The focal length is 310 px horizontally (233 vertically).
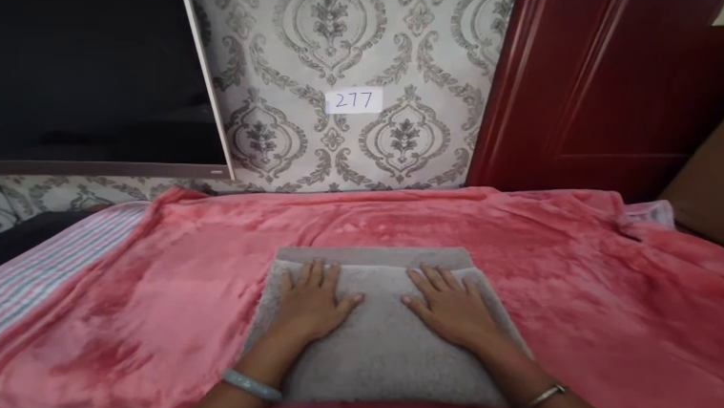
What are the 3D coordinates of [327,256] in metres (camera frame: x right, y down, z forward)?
(-0.064, 0.123, 0.549)

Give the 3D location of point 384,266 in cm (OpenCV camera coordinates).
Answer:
(3.7, 13.8, 53.6)

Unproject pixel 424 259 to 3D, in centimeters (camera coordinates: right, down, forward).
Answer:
(10.9, 12.9, 56.5)

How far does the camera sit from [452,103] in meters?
0.71

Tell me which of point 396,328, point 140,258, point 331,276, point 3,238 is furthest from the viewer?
point 3,238

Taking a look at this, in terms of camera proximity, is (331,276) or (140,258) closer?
(331,276)

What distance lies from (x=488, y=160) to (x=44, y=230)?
109.1cm

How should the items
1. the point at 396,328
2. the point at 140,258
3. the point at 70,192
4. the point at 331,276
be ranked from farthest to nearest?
the point at 70,192 > the point at 140,258 > the point at 331,276 > the point at 396,328

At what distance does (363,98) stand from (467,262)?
49.6 cm

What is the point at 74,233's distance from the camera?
671mm

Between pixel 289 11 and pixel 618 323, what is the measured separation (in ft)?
2.89

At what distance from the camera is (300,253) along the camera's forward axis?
0.56 m

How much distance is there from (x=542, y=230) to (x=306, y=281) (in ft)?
1.77

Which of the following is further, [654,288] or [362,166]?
[362,166]

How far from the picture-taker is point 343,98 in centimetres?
68.0

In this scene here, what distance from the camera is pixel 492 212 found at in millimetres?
778

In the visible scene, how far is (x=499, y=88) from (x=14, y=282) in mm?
1072

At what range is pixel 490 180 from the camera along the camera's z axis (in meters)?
0.81

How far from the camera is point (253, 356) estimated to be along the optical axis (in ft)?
1.12

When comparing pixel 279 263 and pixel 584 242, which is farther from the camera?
pixel 584 242

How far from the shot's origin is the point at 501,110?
0.70m

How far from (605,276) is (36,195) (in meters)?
1.42

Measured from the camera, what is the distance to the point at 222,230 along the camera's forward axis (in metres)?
0.67
